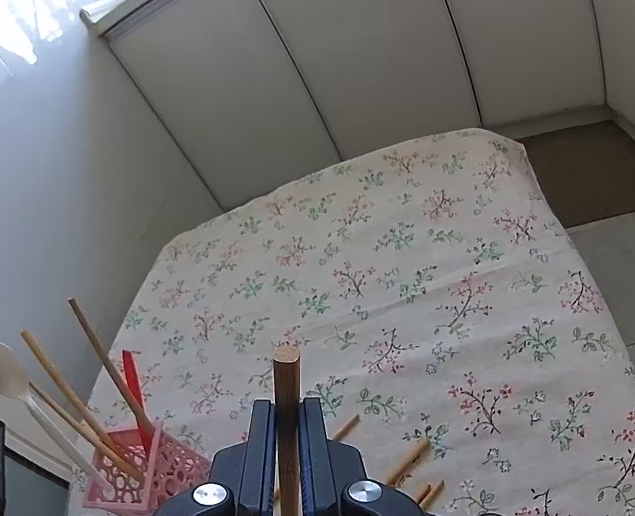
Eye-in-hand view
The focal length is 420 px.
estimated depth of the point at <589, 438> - 24.7 centimetres
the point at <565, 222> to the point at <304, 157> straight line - 70.3 centimetres
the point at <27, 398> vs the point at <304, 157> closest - the point at <27, 398>
